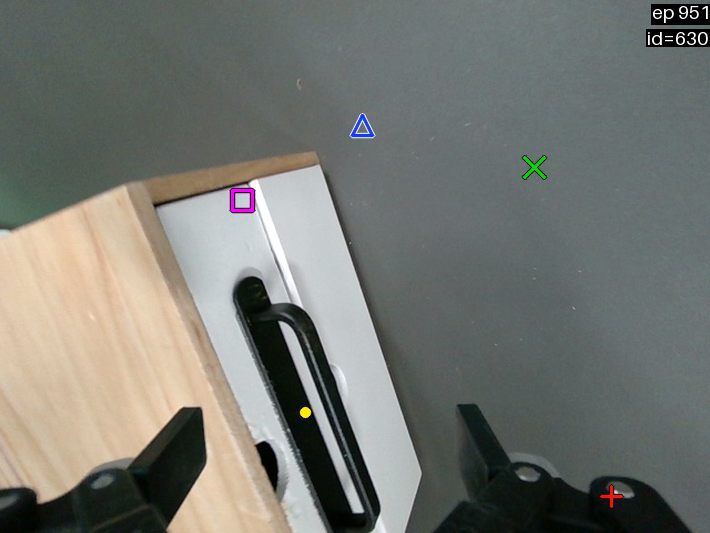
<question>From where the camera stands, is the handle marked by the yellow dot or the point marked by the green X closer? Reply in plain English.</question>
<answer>The handle marked by the yellow dot, by the look of it.</answer>
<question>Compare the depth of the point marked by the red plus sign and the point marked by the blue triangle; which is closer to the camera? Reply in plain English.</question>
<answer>The point marked by the red plus sign, I think.</answer>
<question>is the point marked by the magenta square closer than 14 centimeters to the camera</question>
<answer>No</answer>
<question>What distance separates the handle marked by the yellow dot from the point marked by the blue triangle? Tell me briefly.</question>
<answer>~23.6 centimeters</answer>
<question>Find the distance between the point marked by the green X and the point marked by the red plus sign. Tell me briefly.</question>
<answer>Roughly 28.4 centimeters.</answer>
